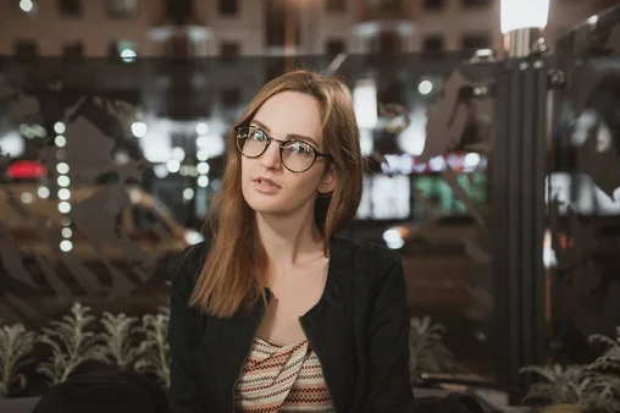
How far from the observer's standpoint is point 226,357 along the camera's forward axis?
5.05 ft

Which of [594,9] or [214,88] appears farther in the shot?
[594,9]

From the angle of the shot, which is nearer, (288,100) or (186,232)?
(288,100)

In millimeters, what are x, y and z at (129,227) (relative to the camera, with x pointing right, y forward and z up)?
(-885, 3034, -105)

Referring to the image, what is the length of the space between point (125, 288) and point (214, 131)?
3.02 ft

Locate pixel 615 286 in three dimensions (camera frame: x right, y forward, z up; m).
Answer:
(1.27, 2.57, -0.33)

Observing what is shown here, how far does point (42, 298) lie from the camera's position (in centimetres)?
295

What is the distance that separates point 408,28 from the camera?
24.7 meters

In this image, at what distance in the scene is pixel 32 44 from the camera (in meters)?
23.6

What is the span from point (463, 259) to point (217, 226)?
1787 millimetres

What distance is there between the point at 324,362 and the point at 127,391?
858mm

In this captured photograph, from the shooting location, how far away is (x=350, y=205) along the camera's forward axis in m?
1.70

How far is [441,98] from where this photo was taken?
299 cm

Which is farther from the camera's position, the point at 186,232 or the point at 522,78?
the point at 186,232

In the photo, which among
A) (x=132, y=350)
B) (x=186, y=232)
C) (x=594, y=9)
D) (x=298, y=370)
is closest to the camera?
(x=298, y=370)

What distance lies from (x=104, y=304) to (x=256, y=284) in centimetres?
159

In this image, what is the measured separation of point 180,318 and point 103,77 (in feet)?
5.81

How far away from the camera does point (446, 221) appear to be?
3789mm

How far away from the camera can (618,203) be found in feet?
8.43

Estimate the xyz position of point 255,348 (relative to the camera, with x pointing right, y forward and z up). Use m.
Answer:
(-0.14, 1.56, -0.36)

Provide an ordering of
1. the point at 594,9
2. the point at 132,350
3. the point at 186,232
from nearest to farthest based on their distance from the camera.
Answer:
the point at 132,350 < the point at 186,232 < the point at 594,9

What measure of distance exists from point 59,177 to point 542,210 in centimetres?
230

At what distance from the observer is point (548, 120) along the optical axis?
290 cm
